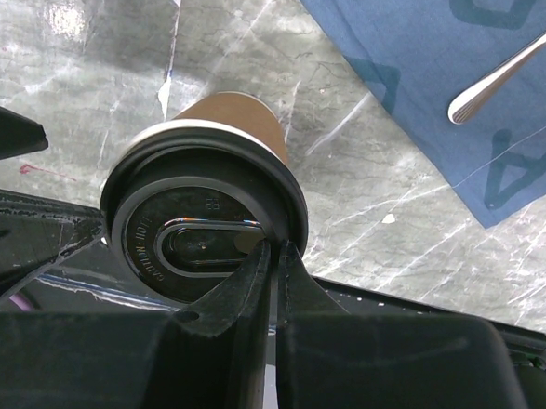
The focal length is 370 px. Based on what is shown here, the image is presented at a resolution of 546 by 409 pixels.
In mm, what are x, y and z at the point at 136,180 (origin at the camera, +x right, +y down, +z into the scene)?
(-52, -9, 142)

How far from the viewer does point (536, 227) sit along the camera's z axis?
266mm

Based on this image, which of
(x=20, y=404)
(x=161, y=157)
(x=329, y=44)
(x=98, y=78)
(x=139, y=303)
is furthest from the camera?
(x=139, y=303)

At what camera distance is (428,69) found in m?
0.209

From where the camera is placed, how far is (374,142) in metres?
0.240

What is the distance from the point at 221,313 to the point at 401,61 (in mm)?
188

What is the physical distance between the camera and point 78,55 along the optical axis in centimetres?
22.5

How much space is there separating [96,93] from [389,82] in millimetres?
183

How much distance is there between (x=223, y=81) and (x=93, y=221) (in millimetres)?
128

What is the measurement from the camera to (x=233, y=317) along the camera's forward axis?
0.248 feet

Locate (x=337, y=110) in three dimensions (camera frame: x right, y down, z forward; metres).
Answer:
(0.041, -0.060, 0.230)

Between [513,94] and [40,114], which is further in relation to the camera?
[40,114]

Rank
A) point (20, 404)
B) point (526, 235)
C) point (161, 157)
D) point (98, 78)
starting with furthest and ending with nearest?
point (526, 235) → point (98, 78) → point (161, 157) → point (20, 404)

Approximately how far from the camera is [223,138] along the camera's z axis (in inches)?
5.41

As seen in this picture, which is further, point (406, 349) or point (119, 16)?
point (119, 16)

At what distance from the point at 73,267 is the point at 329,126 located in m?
0.246

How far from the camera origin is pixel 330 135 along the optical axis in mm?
239

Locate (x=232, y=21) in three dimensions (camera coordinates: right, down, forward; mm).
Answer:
(-23, -104, 208)

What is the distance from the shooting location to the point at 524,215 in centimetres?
26.1

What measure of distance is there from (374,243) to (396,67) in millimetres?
134

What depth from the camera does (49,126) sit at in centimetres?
25.1

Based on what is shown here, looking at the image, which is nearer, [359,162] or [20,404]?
[20,404]
